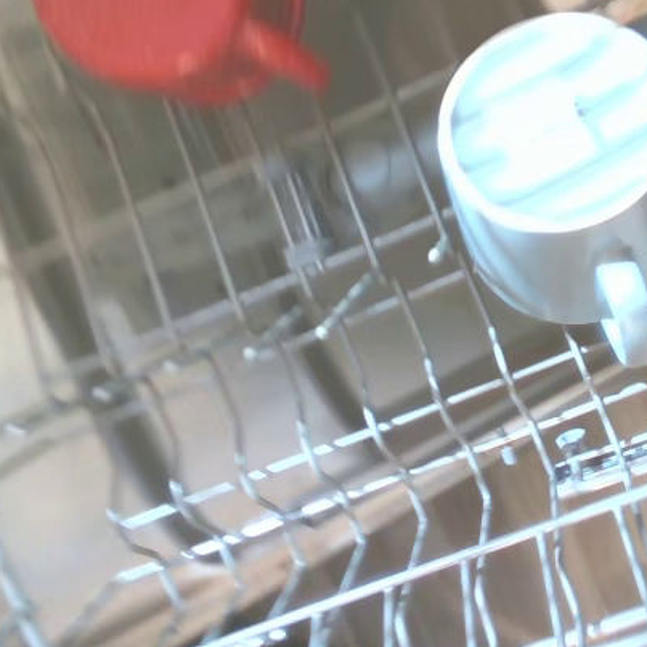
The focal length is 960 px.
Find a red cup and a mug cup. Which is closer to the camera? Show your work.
Red cup: at (174, 5), depth ~ 34.4 cm
Mug cup: at (565, 164), depth ~ 30.5 cm
Comparison: 30.5 < 34.4
Answer: mug cup
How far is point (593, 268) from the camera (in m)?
0.319
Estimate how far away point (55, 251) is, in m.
0.481
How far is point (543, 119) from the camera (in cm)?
31.1
